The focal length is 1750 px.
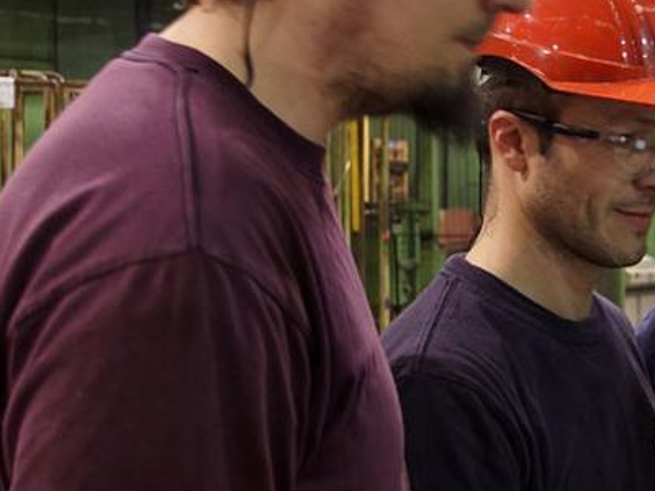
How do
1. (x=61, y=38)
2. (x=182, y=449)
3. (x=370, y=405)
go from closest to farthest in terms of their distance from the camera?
1. (x=182, y=449)
2. (x=370, y=405)
3. (x=61, y=38)

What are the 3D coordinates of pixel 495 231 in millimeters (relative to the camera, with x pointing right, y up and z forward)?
(185, 16, 1925)

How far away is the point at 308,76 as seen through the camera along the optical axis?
1.32 m

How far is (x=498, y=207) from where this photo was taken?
196cm

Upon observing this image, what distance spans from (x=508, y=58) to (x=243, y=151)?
87 cm

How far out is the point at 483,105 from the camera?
80.2 inches

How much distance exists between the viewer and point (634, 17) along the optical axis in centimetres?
208

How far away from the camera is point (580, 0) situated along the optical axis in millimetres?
2064

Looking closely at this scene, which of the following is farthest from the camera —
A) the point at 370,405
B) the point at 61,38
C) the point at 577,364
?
the point at 61,38

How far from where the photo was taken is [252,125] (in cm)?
127

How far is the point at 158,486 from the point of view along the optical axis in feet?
3.64

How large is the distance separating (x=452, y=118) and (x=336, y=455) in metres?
0.31

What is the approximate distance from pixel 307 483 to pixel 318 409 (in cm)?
5

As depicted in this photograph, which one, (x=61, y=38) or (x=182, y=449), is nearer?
(x=182, y=449)

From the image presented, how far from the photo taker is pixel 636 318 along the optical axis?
12097mm

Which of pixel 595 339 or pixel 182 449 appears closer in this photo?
pixel 182 449

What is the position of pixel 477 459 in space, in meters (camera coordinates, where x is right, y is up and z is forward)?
(0.14, -0.20, 1.66)

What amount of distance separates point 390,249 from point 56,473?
9782mm

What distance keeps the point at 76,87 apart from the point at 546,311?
278 inches

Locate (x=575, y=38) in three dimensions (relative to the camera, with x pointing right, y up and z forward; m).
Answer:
(0.29, 0.24, 2.02)

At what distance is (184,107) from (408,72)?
0.62 feet

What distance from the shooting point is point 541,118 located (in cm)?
199

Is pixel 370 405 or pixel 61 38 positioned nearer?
pixel 370 405
